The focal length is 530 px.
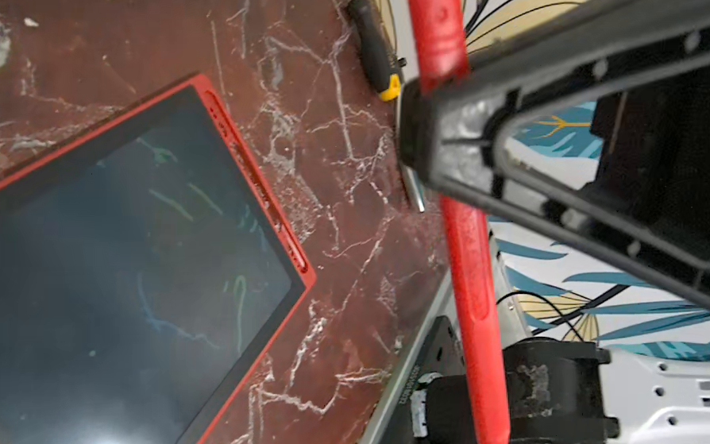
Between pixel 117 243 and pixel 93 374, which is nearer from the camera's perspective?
pixel 93 374

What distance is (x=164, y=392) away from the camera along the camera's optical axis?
0.846ft

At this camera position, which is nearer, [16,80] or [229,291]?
[16,80]

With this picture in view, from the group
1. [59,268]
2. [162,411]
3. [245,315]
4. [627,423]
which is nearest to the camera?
[59,268]

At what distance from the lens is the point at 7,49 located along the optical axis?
24.0cm

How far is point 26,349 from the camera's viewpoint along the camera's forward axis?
0.698ft

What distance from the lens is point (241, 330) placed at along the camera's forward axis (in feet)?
1.007

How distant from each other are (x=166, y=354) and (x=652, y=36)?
243mm

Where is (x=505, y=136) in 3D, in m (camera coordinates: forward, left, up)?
(0.093, -0.026, 0.014)

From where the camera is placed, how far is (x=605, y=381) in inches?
14.27

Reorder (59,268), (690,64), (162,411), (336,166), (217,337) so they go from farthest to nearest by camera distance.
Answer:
(336,166), (217,337), (162,411), (59,268), (690,64)

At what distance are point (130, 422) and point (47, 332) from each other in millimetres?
53

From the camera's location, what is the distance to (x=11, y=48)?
24.1cm

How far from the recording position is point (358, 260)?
42.9 centimetres

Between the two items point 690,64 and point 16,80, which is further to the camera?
point 16,80

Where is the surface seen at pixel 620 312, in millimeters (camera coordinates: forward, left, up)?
(682, -349, -113)

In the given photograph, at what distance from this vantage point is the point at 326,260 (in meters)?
0.394

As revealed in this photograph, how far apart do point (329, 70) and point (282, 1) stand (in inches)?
2.47

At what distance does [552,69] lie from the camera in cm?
9.0

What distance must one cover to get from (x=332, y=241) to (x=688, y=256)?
31.5 cm

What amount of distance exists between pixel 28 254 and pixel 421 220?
1.236ft

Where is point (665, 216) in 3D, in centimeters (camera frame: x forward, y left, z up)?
(11.7, -7.0, 0.1)

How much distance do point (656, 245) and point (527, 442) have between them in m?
0.291
